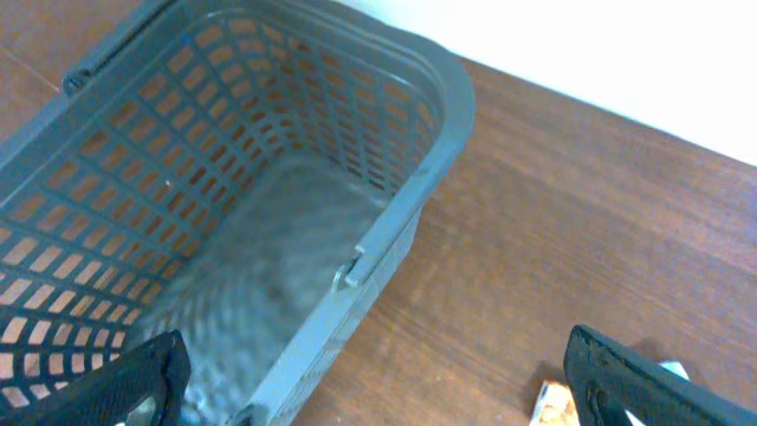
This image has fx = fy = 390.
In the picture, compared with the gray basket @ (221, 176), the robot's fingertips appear lower.
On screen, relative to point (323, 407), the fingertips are higher.
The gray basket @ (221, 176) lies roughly 436 millimetres from the fingertips.
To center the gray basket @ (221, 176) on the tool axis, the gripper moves 197 millimetres to the left and 96 millimetres down.
